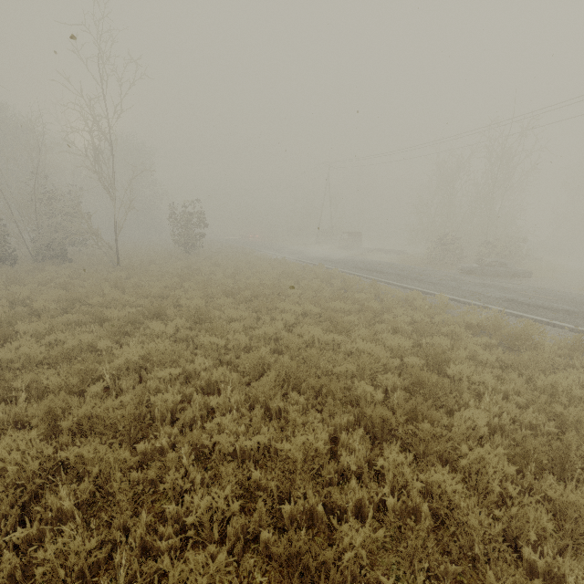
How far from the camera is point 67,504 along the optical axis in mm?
3045

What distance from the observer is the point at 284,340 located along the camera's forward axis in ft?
23.5

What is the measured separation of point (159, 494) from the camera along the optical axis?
142 inches

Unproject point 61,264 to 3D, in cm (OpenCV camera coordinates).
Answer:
(-1491, -180, 1889)

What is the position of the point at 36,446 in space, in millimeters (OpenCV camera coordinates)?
(-3240, 1965, 3709)

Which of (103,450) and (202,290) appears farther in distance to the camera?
(202,290)

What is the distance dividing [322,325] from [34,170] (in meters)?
20.3

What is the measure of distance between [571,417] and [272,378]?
4683 millimetres

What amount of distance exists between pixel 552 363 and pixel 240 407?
22.3 feet

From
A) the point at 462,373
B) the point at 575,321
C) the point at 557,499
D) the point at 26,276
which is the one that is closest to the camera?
the point at 557,499

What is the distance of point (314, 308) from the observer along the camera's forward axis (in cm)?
995

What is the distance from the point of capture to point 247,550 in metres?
3.02

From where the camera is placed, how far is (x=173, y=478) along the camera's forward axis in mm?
3422

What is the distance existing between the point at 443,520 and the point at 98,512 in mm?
3989

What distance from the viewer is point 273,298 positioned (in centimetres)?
1084

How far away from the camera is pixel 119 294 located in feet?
36.9

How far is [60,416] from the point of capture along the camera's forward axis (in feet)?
14.0

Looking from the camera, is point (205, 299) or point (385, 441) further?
point (205, 299)

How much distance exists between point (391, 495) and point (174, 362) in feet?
15.9

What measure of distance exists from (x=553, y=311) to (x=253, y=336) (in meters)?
11.2

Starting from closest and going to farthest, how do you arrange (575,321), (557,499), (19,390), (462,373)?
1. (557,499)
2. (19,390)
3. (462,373)
4. (575,321)

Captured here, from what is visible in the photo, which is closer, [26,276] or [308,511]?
[308,511]

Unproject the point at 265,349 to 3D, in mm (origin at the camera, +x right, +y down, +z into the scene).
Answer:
(-586, 1305, 6574)
